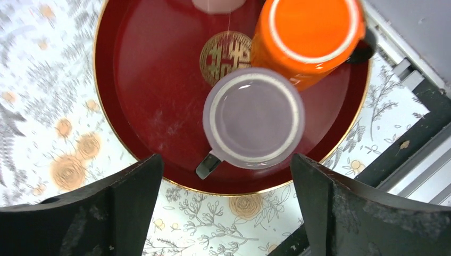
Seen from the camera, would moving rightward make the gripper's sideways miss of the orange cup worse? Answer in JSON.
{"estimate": "no"}
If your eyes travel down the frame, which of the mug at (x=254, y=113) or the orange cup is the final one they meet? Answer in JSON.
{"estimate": "the mug"}
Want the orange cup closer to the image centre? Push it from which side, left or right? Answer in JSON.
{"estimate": "right"}
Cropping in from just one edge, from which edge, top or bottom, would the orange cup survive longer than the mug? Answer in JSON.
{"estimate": "bottom"}
